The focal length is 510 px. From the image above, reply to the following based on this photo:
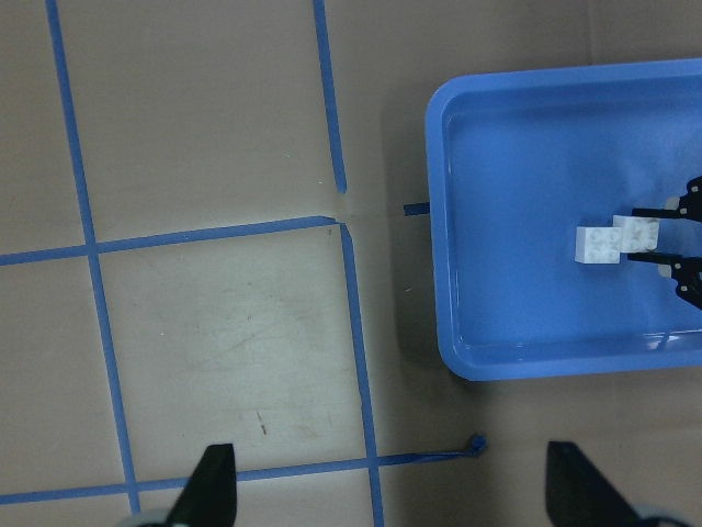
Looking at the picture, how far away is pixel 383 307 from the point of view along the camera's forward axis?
1.577 ft

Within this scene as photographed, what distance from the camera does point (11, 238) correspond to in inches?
18.83

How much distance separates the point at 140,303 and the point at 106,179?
0.120 meters

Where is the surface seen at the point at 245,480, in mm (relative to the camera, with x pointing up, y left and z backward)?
(-215, 109, -501)

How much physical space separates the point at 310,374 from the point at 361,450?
9.0 centimetres

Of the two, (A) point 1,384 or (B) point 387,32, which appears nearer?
(B) point 387,32

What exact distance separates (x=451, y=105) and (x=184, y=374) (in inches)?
13.83

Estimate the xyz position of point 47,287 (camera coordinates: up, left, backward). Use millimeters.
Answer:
(-23, 294, -483)

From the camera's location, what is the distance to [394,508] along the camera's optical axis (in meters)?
0.502

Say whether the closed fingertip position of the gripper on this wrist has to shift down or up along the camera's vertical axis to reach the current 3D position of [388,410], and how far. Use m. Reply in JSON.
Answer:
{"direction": "down", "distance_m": 0.084}

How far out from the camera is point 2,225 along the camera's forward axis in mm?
477

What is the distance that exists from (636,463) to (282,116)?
0.476 metres

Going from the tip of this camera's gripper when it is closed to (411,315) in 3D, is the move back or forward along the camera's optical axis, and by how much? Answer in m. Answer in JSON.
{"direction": "forward", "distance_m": 0.321}

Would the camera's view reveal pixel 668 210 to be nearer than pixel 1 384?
Yes

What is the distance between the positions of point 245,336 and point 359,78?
0.262 meters

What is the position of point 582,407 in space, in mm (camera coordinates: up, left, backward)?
(-140, -219, -489)

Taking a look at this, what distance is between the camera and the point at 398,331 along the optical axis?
1.584 ft

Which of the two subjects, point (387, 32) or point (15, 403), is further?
point (15, 403)

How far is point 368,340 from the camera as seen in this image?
0.484 m

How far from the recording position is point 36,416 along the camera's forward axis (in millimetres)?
497

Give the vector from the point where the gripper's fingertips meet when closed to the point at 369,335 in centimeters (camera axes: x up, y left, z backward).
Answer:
(-1.1, -0.1, -32.3)

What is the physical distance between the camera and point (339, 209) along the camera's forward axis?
0.471 metres

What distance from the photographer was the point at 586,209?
0.467 m

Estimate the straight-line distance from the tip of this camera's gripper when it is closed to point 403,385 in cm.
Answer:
33.5

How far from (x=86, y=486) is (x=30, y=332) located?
6.45 inches
